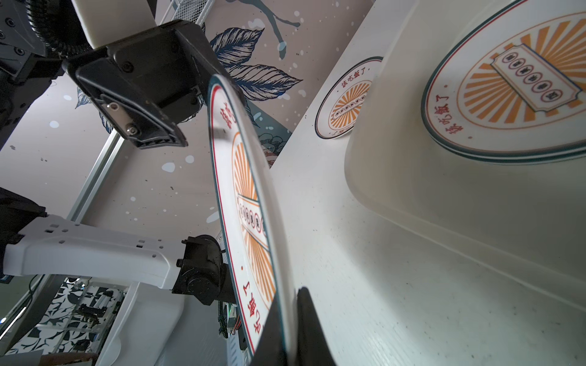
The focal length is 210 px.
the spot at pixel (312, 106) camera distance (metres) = 0.580
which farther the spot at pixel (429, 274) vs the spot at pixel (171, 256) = spot at pixel (171, 256)
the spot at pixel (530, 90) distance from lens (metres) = 0.183
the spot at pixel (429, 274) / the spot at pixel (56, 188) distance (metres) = 0.817
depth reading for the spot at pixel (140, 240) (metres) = 0.338
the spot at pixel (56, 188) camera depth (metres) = 0.531
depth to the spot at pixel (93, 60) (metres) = 0.155
